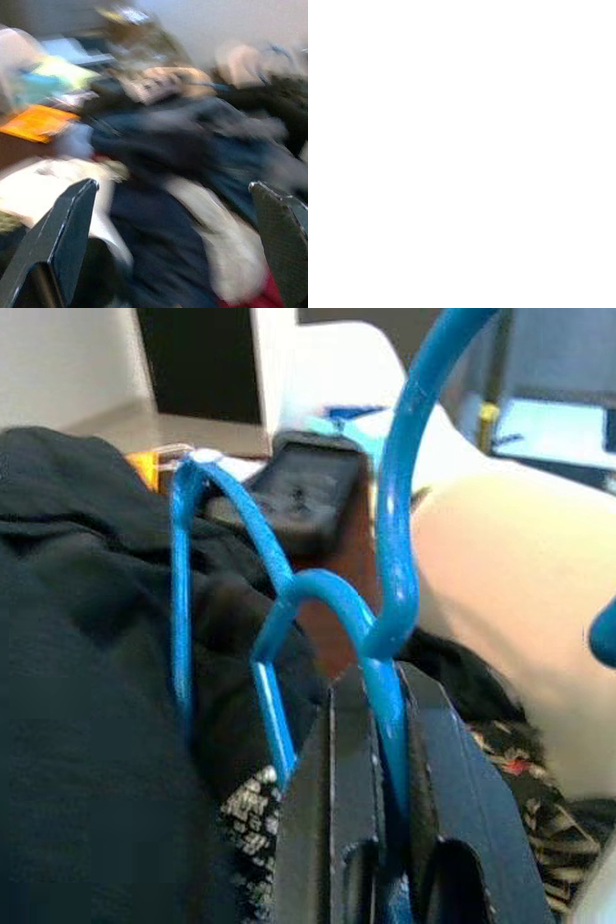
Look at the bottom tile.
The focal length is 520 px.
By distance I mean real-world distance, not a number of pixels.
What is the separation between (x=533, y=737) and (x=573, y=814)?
0.280 ft

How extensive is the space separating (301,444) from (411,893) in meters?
0.446

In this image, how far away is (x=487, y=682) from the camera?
1.787 ft

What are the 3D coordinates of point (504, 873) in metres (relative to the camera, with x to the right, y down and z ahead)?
(0.024, 0.031, 0.061)

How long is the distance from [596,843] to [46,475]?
1.630ft

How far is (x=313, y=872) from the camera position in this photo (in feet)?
0.212

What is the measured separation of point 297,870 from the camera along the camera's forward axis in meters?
0.066

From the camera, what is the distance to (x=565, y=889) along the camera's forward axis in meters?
0.430

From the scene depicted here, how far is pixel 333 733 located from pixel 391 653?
0.68 inches

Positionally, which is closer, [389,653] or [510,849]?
[510,849]

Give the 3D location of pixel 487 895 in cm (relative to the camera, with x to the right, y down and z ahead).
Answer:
(2.1, 3.2, 5.9)

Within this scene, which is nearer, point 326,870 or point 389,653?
point 326,870

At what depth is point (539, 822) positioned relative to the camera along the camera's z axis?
18.12 inches

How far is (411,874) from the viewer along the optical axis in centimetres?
7.0

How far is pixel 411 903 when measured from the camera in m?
0.070

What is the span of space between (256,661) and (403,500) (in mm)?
70

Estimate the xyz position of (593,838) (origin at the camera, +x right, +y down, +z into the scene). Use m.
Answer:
(0.252, 0.196, 0.446)

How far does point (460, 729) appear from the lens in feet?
0.258

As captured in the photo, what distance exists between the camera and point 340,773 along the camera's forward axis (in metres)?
0.073

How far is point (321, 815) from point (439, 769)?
1.7 cm
